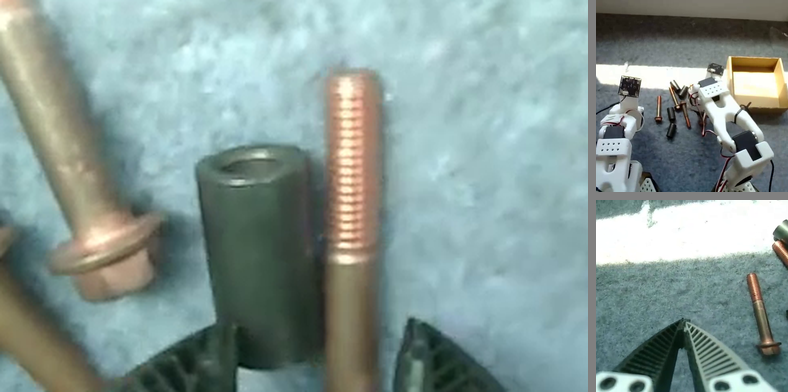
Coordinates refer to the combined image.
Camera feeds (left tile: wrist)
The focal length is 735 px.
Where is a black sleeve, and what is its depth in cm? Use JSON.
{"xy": [261, 249], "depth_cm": 11.3}
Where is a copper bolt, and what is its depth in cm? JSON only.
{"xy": [347, 255], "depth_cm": 11.9}
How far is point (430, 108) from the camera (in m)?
0.117
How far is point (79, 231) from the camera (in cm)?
11.5
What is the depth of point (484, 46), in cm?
11.3
